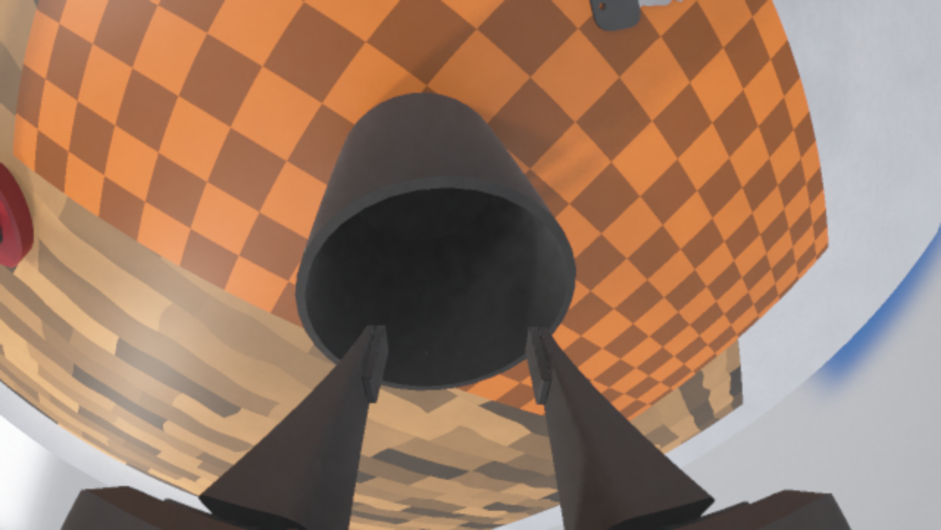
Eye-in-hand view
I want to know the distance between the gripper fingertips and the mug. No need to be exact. 11 cm
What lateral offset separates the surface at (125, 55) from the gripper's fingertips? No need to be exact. 17 cm to the left
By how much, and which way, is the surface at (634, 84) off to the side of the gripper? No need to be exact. 10 cm to the right
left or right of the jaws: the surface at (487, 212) Right
